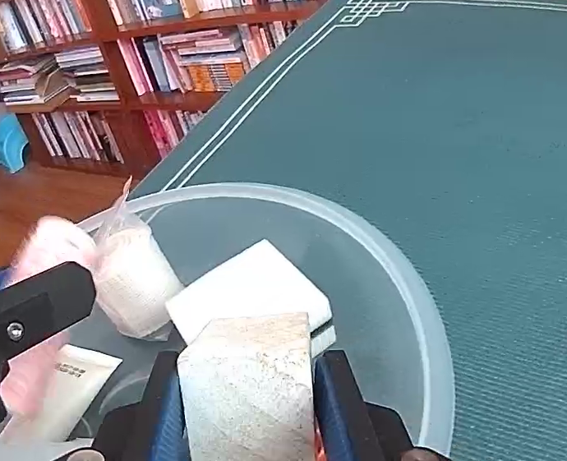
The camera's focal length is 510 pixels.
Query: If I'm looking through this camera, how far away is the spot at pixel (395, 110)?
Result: The spot at pixel (395, 110) sits about 32.5 cm away.
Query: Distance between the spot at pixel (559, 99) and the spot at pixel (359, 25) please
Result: I get 22.9 cm.
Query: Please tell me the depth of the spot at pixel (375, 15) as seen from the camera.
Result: Looks like 47.4 cm.
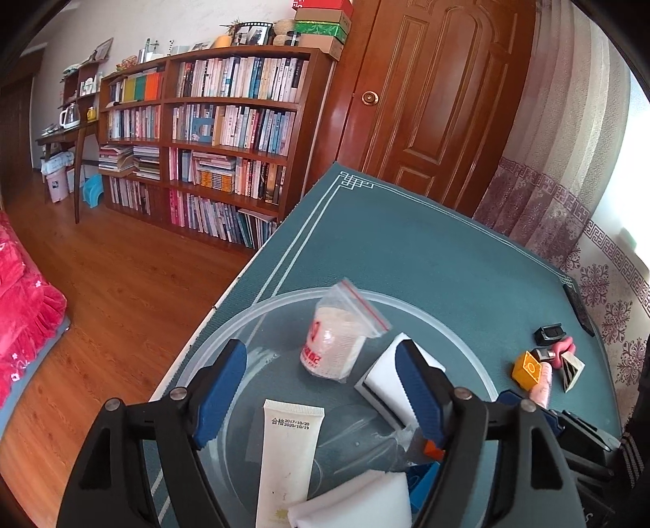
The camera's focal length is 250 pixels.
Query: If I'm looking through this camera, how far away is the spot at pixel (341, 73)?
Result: The spot at pixel (341, 73) sits about 84.3 cm away.
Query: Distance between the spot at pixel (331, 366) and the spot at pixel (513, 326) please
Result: I get 28.2 cm.
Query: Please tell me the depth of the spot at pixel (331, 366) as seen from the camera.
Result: Looks like 14.5 cm.
